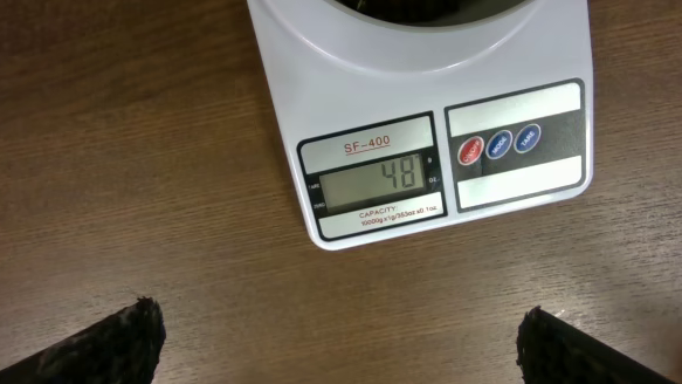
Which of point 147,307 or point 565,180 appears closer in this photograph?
point 147,307

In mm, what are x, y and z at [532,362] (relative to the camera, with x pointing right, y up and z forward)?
(48, -43, 93)

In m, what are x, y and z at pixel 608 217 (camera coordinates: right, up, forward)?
(0.155, -0.014, 0.214)

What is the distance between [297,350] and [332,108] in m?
0.149

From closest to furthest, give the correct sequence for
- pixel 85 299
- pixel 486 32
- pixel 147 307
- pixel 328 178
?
pixel 147 307 < pixel 486 32 < pixel 328 178 < pixel 85 299

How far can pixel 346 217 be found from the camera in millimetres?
199

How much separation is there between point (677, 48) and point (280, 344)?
277 mm

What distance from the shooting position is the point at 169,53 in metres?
0.201

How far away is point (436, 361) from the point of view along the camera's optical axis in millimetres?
234

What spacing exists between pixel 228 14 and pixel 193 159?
0.259ft

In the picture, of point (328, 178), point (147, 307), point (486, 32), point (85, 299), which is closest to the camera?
point (147, 307)

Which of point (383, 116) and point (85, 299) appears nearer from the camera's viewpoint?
point (383, 116)

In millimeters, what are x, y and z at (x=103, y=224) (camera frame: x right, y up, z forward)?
(-137, -18, 220)

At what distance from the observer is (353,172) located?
192mm

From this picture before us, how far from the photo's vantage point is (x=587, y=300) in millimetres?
224

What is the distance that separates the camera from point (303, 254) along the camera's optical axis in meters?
0.221

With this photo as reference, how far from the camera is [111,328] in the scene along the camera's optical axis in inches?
3.06

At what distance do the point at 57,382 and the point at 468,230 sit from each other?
19.6cm

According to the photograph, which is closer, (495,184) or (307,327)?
(495,184)

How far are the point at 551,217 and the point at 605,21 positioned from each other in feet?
0.351

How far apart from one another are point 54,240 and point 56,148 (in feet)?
0.178

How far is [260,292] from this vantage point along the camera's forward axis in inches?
8.92

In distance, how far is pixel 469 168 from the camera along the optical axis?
192mm
